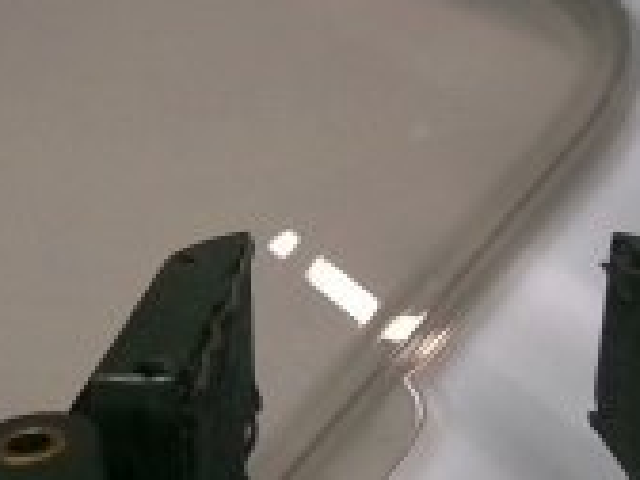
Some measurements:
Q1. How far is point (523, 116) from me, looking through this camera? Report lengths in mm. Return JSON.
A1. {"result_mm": 170}

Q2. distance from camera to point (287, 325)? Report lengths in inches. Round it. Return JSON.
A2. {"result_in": 6}

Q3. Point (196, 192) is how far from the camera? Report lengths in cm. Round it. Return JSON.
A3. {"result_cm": 18}

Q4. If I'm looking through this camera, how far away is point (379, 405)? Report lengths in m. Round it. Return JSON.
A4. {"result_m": 0.15}

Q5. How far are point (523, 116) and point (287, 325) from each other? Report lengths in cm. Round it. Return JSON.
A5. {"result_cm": 6}

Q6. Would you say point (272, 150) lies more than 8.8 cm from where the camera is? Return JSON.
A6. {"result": true}

